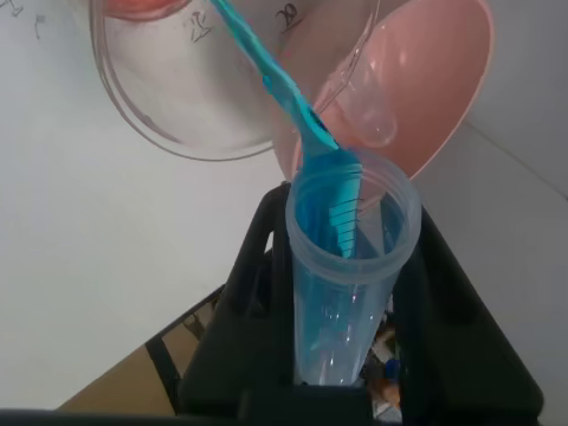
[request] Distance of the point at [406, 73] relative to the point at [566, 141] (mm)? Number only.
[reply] 159
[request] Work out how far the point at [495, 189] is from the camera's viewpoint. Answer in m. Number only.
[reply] 0.417
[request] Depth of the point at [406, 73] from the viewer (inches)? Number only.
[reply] 10.5
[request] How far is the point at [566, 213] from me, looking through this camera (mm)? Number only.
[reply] 354
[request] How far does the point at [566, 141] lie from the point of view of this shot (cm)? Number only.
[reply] 30.5
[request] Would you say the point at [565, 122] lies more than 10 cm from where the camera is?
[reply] yes
